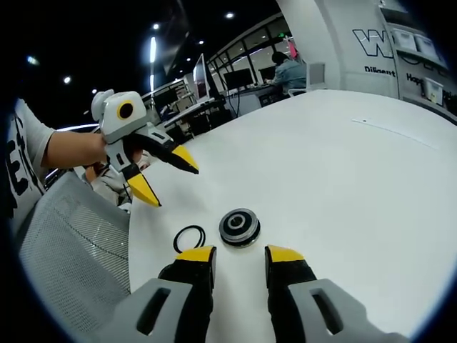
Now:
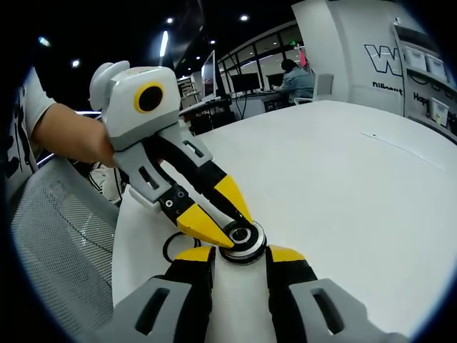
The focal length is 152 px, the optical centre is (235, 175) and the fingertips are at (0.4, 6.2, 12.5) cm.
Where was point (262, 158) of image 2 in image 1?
[256, 153]
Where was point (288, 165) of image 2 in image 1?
[280, 158]
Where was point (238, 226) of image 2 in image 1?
[234, 214]
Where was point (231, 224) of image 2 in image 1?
[229, 214]
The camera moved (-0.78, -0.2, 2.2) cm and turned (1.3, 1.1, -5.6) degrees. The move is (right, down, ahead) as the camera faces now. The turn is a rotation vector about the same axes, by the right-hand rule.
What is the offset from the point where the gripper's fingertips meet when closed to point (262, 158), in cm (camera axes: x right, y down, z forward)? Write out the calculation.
In image 1: (256, 153)
Lens distortion: small
Without the rotation = (256, 153) rotated by (-1.3, -1.1, 5.6) degrees = (255, 159)
Parallax in x = 255 - 262 = -7 px, too small to triangulate
Depth ≈ 27.5 cm
Right of the camera = (x - centre x) × depth / focal length = (262 - 235) × 27.5 / 152 = 4.9 cm
Down from the camera = (y - centre y) × depth / focal length = (158 - 175) × 27.5 / 152 = -3.1 cm
From the fingertips = (right, down, depth) - fingertips = (4.9, -3.1, 27.5) - (0.4, 6.2, 12.5) = (4.5, -9.3, 15.0) cm
Between the fingers? no
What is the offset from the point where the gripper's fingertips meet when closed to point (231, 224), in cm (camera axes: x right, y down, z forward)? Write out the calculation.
In image 1: (229, 214)
Lens distortion: small
Without the rotation = (229, 214) rotated by (-1.3, -1.1, 5.6) degrees = (222, 217)
Parallax in x = 222 - 231 = -9 px, too small to triangulate
Depth ≈ 13.5 cm
Right of the camera ≈ -0.4 cm
Down from the camera ≈ 4.5 cm
From the fingertips = (right, down, depth) - fingertips = (-0.4, 4.5, 13.5) - (0.4, 6.2, 12.5) = (-0.8, -1.7, 1.0) cm
Between the fingers? maybe
